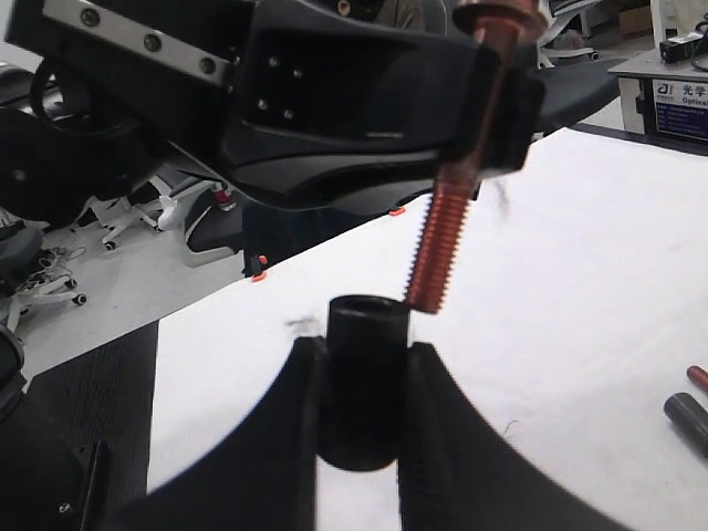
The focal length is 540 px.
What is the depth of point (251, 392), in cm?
48.1
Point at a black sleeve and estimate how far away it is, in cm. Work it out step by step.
Location: (364, 333)
Edges: (357, 471), (368, 296)
Span in pixels = √((368 − 357)² + (471 − 296)²) = 175 px
Real span ≈ 3.4 cm
Distance from the camera = focal length × real span ÷ span in pixels = 540 × 3.4 ÷ 175 = 10.5 cm
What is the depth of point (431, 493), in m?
0.067
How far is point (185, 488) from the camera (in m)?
0.067
